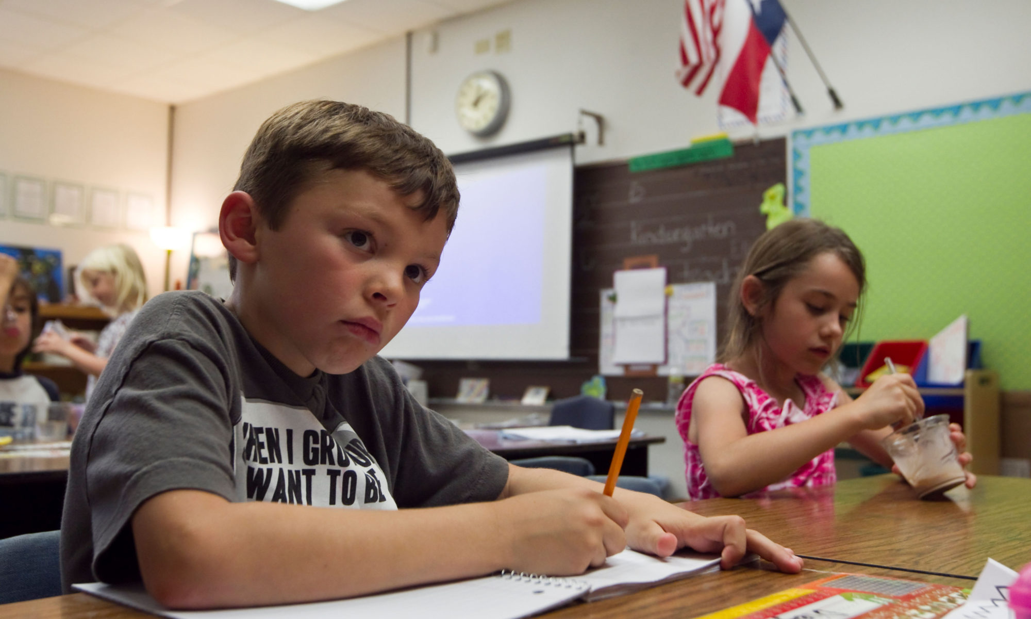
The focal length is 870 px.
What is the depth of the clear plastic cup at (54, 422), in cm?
238.5
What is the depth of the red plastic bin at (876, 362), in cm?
351.0
